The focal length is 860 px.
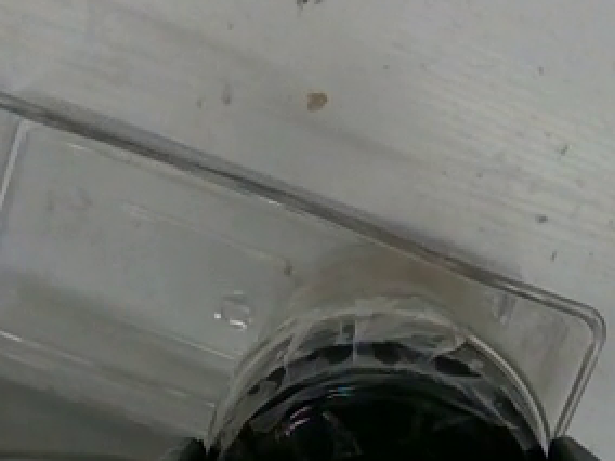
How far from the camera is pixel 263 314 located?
245 millimetres

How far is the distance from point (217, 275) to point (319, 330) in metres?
0.106

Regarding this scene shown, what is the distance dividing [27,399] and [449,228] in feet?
0.426

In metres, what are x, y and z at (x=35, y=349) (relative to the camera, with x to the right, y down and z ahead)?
(-0.078, 0.035, 0.250)

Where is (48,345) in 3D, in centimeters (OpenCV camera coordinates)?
(-7.4, 3.3, 25.0)

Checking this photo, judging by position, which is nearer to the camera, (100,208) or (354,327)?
(354,327)

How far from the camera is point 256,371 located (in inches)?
5.68

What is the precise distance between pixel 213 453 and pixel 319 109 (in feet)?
0.396

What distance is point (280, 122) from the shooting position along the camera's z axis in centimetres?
23.8

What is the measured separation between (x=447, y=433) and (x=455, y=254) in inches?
4.79

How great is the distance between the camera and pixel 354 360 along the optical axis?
0.131 metres

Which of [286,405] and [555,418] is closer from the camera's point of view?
[286,405]

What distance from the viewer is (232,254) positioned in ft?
0.798

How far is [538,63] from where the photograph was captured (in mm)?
233

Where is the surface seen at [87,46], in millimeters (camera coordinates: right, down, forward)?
(-58, -48, 239)

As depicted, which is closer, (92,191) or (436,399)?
(436,399)

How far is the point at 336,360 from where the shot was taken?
0.132 m

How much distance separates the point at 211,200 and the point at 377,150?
0.048 meters

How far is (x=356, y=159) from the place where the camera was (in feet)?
0.781

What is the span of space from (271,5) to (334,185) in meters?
0.050

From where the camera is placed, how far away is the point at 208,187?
241 millimetres
